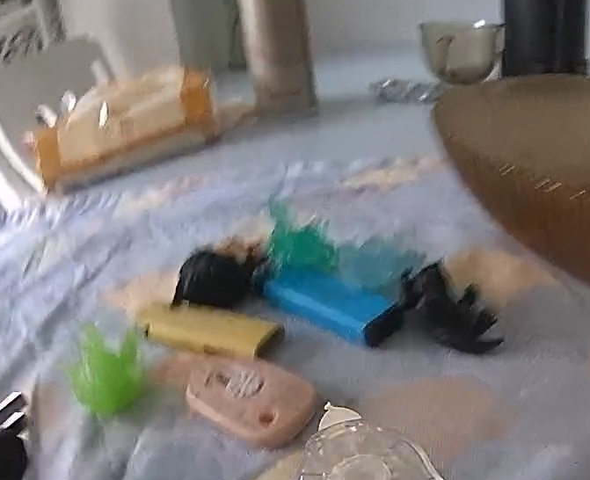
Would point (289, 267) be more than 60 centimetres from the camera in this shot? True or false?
False
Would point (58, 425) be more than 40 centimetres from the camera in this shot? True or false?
False
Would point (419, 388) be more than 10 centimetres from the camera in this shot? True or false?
True
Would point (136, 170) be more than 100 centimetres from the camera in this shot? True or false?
False
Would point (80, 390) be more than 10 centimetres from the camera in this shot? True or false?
True
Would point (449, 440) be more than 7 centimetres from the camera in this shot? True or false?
True
